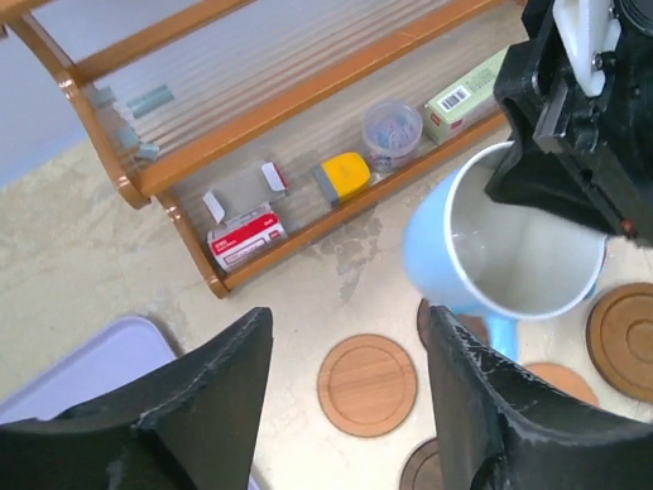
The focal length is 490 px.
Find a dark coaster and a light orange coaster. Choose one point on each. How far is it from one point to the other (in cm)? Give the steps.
Dark coaster: at (649, 342), depth ≈ 44.8 cm
Light orange coaster: at (368, 380), depth ≈ 44.6 cm
Gap across the image ≈ 26.1 cm
Depth gap = 44.8 - 44.6 = 0.2 cm
Total distance = √(gap across the image² + depth gap²) = √(26.1² + 0.2²) = 26.1 cm
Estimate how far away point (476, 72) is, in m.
0.503
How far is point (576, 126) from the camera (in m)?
0.147
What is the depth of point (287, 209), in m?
0.517
